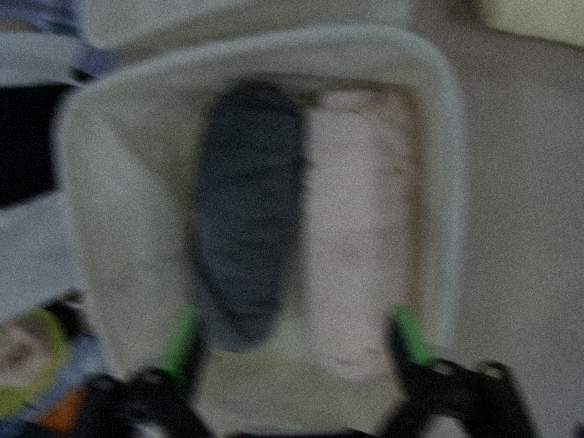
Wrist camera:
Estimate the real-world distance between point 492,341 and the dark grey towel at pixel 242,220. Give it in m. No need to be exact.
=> Around 0.27 m
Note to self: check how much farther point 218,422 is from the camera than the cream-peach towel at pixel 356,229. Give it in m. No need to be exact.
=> Around 0.04 m
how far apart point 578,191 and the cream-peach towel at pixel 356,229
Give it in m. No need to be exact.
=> Around 0.23 m
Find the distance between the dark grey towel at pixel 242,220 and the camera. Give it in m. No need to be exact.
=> Around 0.22 m
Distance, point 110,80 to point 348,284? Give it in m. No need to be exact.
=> Around 0.19 m
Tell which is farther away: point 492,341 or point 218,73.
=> Point 492,341
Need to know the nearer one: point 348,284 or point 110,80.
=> Point 110,80
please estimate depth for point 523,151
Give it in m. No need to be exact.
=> Around 0.23 m
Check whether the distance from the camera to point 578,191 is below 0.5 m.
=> Yes
